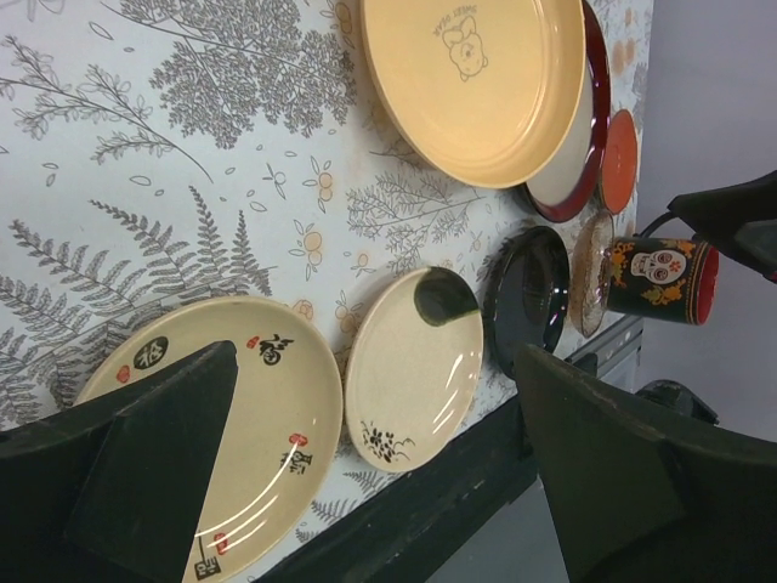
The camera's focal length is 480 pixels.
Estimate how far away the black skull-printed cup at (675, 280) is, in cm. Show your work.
True size ~ 12.4 cm
Edges: (612, 273), (716, 285)
Apparent size = sqrt((716 - 612)**2 + (285 - 273)**2) = 105 px
Depth = focal length * true size / apparent size = 480 * 12.4 / 105 = 56.7 cm
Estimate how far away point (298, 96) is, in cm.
25.8
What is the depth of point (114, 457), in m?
0.08
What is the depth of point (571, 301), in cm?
54.6
